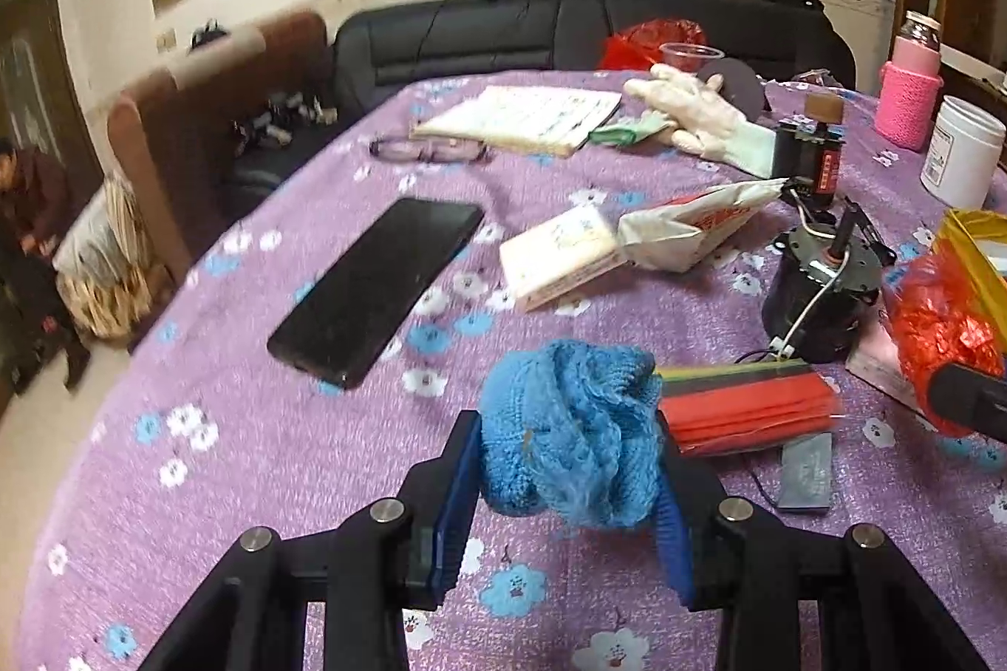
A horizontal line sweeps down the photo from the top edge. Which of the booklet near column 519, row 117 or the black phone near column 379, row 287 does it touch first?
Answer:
The booklet.
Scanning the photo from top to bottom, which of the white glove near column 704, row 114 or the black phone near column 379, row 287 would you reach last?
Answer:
The black phone.
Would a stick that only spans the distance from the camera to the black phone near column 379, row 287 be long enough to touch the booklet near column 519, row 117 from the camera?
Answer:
No.
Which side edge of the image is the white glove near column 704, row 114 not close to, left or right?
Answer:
Left.
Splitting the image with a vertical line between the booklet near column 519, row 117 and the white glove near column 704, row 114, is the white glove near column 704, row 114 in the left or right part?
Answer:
Right.
